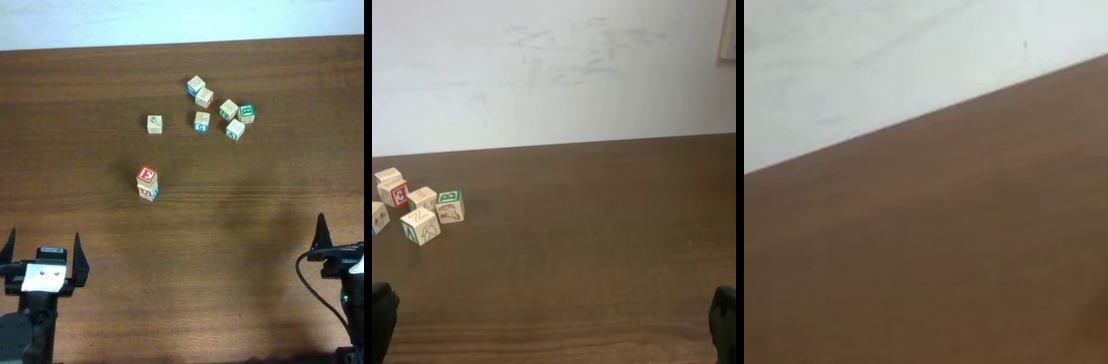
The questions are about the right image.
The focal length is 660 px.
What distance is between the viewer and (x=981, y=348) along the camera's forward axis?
0.344 m

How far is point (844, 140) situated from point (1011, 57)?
0.566 ft

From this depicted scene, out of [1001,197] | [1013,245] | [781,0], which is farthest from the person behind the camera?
[781,0]

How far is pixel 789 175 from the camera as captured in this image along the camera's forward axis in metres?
0.601

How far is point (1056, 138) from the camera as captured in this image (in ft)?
1.703

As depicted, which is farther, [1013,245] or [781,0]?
[781,0]

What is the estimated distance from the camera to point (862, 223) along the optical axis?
19.22 inches

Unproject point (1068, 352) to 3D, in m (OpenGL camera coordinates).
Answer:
(0.069, -0.084, -0.326)

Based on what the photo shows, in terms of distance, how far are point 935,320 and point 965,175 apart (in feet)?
0.530

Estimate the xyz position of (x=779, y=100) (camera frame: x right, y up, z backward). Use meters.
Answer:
(-0.137, 0.076, -0.603)

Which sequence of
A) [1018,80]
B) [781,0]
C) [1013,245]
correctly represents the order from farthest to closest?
[1018,80] → [781,0] → [1013,245]

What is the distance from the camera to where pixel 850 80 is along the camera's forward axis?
23.81 inches

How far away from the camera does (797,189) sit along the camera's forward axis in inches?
22.45

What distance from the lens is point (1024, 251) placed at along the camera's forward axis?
0.405 metres

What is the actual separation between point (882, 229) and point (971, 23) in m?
0.226

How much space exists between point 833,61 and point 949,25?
0.352ft

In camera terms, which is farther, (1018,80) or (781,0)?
(1018,80)

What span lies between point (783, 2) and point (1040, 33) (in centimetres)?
23.0

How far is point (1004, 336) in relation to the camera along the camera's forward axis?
0.347 m

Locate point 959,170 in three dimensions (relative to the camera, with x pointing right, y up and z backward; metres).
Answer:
(0.024, 0.008, -0.518)

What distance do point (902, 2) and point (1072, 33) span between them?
6.17 inches

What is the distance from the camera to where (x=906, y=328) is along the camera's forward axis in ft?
1.225
